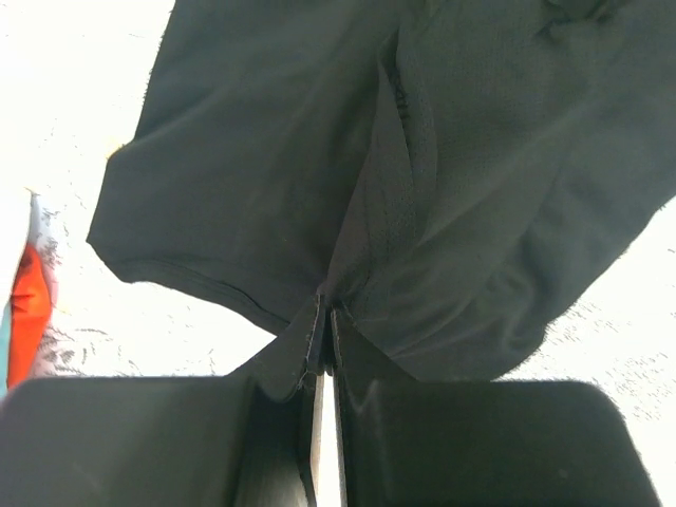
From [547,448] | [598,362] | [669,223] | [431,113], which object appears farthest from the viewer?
[598,362]

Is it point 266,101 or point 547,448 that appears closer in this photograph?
point 547,448

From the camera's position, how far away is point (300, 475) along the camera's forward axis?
0.067 metres

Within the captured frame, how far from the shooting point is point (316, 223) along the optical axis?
8.94 inches

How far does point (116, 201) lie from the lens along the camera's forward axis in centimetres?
23.0

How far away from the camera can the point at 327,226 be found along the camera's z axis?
0.227 m

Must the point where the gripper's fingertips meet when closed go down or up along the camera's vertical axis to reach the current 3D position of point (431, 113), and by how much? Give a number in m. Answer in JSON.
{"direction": "up", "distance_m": 0.079}

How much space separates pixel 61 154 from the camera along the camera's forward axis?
23.9 centimetres

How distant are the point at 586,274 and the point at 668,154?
0.208ft

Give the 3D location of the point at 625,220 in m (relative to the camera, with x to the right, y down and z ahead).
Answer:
(0.142, -0.018, 0.196)

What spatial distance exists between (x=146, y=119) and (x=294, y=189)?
88 mm

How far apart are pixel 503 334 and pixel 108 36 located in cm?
25.7

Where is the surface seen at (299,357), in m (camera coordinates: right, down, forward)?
(-0.007, 0.022, 0.091)

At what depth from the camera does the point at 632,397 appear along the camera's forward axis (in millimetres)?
239

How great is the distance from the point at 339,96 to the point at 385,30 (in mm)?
35

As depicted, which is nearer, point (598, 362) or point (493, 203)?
point (493, 203)

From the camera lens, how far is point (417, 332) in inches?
8.43

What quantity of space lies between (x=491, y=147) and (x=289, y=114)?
0.097 metres

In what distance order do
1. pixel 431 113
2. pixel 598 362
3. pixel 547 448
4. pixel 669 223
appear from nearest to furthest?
pixel 547 448
pixel 431 113
pixel 669 223
pixel 598 362

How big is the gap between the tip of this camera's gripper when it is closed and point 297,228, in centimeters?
8.8

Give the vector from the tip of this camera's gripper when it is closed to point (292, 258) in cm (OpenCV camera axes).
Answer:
(-2.0, -1.7, 8.7)

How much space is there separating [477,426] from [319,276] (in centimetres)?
20.8

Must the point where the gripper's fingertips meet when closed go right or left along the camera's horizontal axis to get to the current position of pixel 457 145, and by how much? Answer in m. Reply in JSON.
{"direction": "right", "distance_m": 0.058}

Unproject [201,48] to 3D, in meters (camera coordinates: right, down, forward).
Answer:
(-0.063, -0.102, 0.201)

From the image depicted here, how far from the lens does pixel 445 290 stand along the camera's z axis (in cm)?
20.3

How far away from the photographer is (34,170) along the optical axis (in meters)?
0.246
